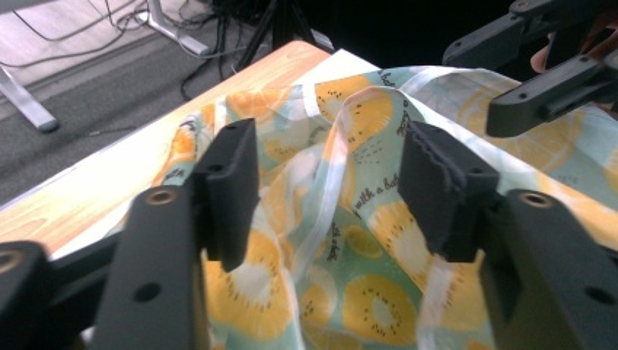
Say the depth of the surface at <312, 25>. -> 160.5 centimetres
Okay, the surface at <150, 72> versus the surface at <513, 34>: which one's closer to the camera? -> the surface at <513, 34>
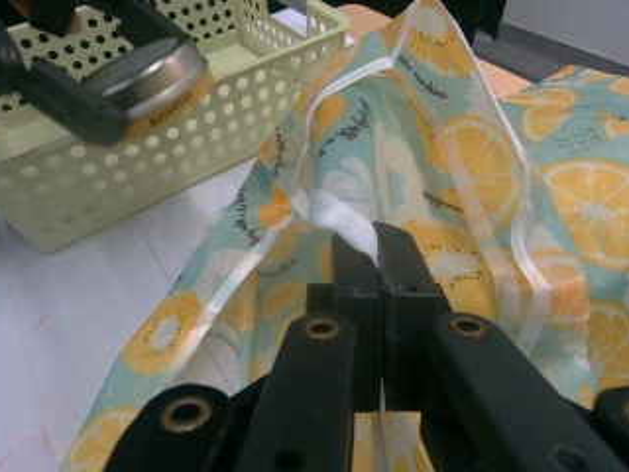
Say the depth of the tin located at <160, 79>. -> 18.9 centimetres
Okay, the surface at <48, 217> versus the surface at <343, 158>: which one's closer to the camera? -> the surface at <343, 158>
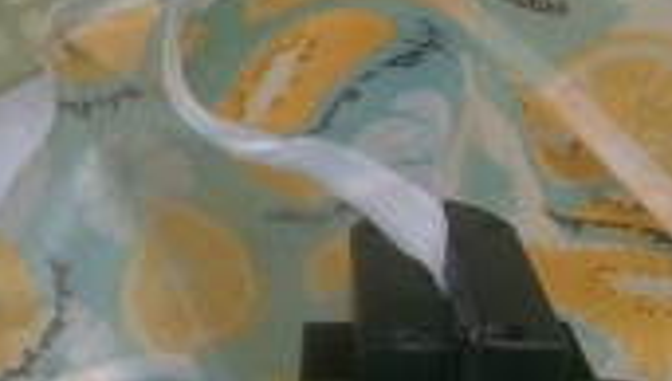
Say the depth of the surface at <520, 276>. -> 9.1 centimetres
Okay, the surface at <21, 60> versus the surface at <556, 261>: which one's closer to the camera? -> the surface at <556, 261>
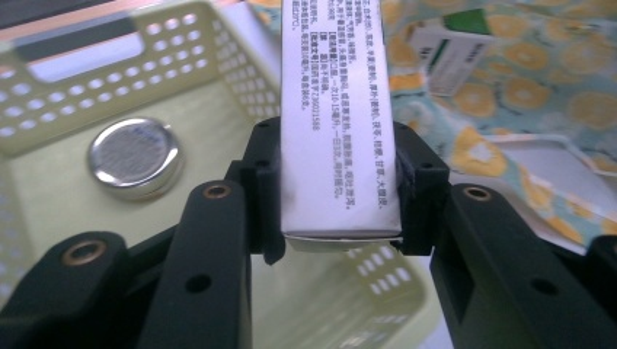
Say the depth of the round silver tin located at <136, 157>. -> 24.8 centimetres
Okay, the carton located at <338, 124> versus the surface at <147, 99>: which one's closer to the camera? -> the carton located at <338, 124>
